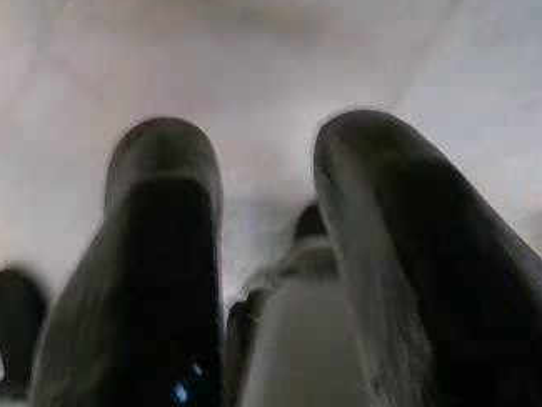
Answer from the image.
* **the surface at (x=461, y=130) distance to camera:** 65.6 cm
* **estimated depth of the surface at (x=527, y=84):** 65.6 cm
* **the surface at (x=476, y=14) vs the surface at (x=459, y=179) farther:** The surface at (x=476, y=14)
